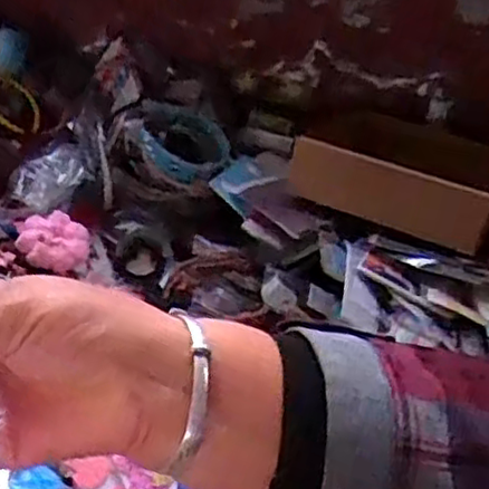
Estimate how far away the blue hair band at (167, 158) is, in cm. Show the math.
Endpoints: (138, 146), (230, 146)
Real size ≈ 13.9 cm
Size in the image = 230 - 138 = 92 px
Focal length ≈ 750 px
Depth = focal length · real size / size in the image = 750 · 13.9 / 92 = 113.3 cm
